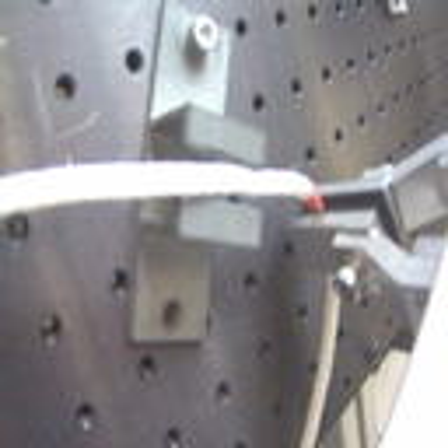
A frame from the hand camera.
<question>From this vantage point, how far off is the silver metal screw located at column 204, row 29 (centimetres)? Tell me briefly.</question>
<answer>Somewhere near 12.6 centimeters.</answer>
